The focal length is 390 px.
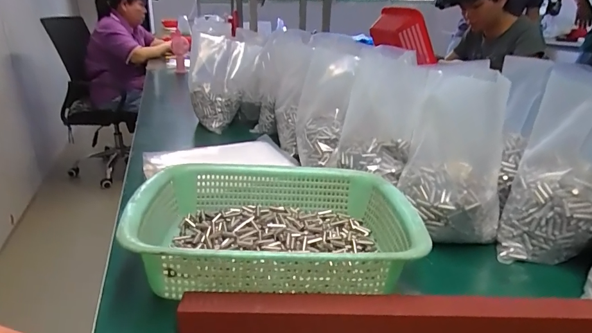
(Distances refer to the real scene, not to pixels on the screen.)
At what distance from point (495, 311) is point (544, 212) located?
0.572 feet

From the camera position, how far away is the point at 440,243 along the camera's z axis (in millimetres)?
492

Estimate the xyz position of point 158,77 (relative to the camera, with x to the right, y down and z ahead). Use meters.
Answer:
(-0.608, -0.393, 1.722)

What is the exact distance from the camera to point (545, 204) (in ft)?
1.460

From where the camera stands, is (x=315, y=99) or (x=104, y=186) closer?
(x=315, y=99)

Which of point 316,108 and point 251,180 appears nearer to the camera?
point 251,180

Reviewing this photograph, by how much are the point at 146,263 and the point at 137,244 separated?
0.027m

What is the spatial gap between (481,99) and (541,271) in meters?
0.219

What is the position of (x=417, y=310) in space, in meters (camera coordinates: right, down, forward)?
(0.103, 0.123, 0.333)

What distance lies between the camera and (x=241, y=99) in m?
0.928

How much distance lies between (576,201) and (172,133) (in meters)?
0.959

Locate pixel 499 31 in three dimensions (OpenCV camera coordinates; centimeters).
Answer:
(70.8, -46.7, 135.5)

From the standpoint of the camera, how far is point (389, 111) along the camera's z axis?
2.068ft

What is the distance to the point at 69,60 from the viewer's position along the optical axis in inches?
75.47

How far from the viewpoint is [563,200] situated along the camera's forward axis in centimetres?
43.5

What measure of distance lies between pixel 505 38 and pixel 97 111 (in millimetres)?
1958

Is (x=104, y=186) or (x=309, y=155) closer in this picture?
(x=309, y=155)

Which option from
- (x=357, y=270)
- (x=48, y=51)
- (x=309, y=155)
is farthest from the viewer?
(x=48, y=51)

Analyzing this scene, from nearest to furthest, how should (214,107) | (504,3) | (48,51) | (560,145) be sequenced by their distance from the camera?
(560,145), (214,107), (504,3), (48,51)

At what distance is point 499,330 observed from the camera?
338 mm

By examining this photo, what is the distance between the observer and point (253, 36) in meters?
0.936

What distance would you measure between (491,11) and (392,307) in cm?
130.2

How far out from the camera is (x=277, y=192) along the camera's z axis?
529mm
